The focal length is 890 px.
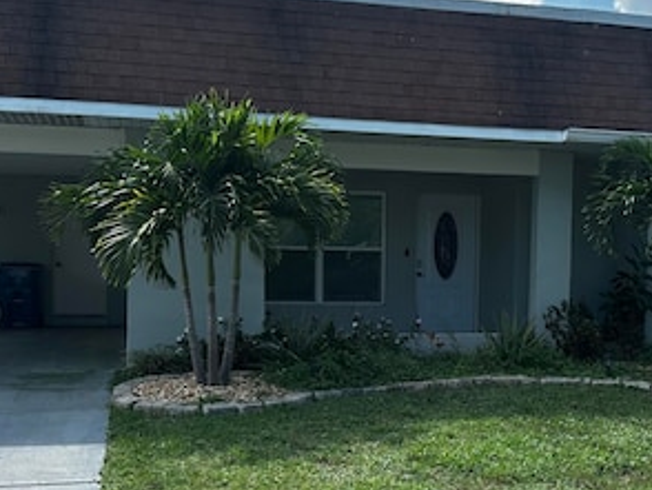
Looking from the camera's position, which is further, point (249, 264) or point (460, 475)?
point (249, 264)

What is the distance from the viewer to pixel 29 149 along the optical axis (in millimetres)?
10089

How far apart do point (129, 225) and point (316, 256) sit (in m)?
4.70

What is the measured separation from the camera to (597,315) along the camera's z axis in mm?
11427

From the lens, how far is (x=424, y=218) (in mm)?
12763

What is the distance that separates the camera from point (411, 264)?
12.7 metres

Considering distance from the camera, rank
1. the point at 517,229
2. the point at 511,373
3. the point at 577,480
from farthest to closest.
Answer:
the point at 517,229 > the point at 511,373 > the point at 577,480

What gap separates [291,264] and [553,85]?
4.22m

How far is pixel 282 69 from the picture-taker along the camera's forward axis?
1005 cm

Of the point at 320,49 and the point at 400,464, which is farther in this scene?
the point at 320,49

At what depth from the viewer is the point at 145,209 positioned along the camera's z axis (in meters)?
7.89

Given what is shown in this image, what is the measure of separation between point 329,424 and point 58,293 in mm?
10215

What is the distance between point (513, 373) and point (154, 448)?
4.15 metres

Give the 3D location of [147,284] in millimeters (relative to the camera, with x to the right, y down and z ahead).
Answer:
(-1914, 444, 9833)

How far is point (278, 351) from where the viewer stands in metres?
9.15

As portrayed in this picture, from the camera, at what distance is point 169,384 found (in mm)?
8546

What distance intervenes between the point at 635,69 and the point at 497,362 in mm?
4148

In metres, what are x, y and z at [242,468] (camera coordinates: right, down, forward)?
(-0.53, 1.45, 5.74)

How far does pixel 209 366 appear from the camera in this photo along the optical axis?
823 cm

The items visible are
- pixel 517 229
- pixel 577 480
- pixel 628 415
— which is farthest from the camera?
pixel 517 229

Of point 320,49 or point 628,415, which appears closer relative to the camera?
point 628,415

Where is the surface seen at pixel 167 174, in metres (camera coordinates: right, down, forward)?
(-1.34, -0.60, 7.86)

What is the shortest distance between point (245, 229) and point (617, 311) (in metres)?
5.44
